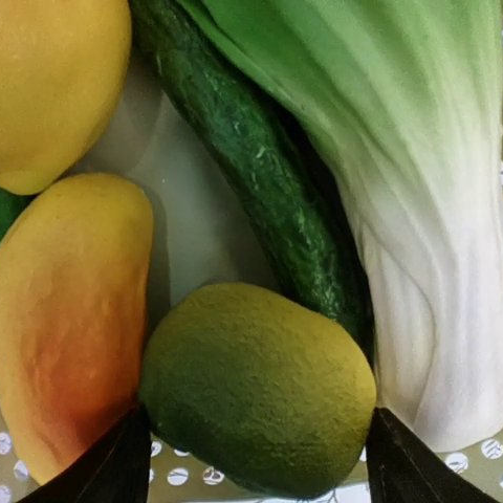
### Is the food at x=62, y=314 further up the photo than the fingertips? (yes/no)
Yes.

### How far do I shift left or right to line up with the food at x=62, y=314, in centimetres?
5.0 left

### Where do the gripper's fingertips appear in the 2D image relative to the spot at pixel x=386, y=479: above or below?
Above.

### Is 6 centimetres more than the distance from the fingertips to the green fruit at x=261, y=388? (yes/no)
Yes.

